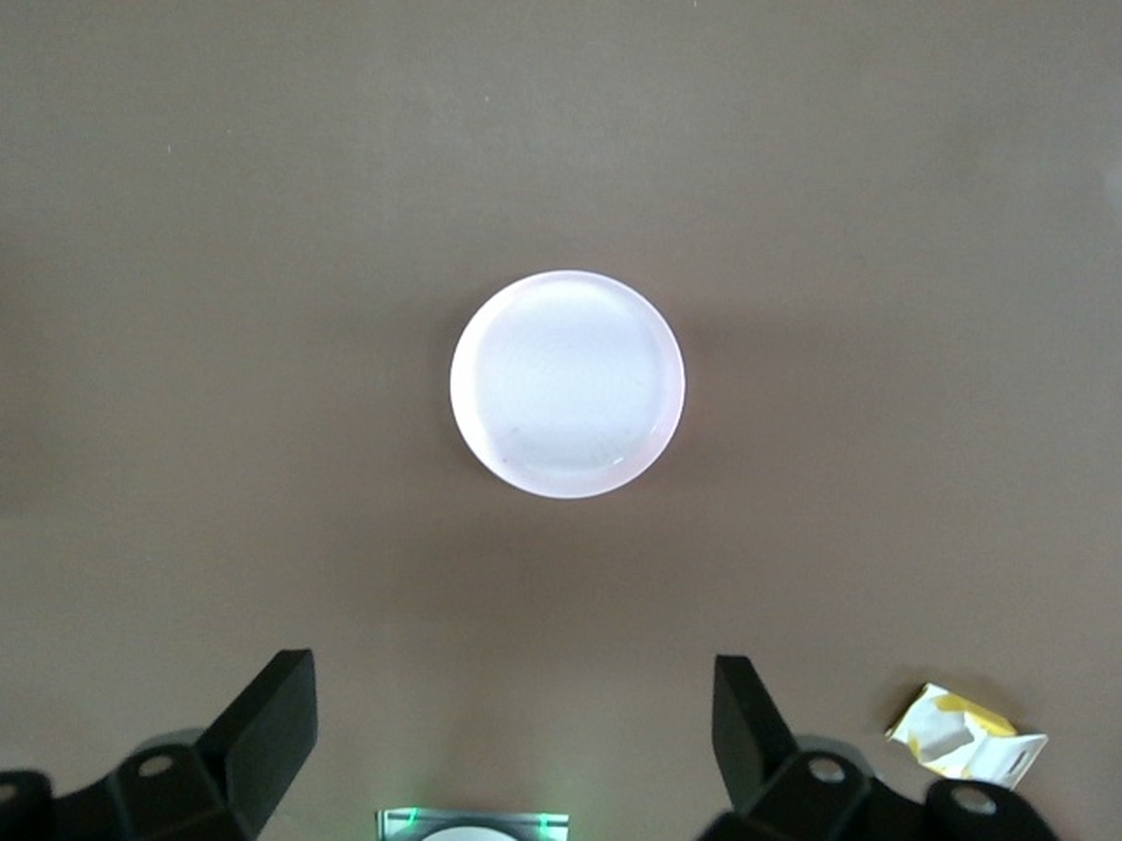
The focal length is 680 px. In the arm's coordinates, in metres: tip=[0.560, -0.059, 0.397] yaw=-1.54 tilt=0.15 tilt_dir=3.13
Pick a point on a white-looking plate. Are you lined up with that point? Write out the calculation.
White-looking plate: pixel (567, 363)
Spot straight below the gripper: (549, 365)
Offset right in the image ≈ 0.014 m
Offset up in the image ≈ 0.003 m
Image right, in the arm's axes = (cos(yaw), sin(yaw)) = (cos(-1.54), sin(-1.54)) = (0.031, -1.000)
Image up, in the arm's axes = (-sin(yaw), cos(yaw)) = (1.000, 0.031)
Move = offset right × image right + offset up × image up = 0.014 × (0.031, -1.000) + 0.003 × (1.000, 0.031) = (0.003, -0.014) m
Target = tip + move = (0.560, -0.059) + (0.003, -0.014) = (0.563, -0.073) m
Distance to move = √(0.003² + (-0.014)²) = 0.014 m
Lined up (within 0.02 m)? 0.014 < 0.02, so yes
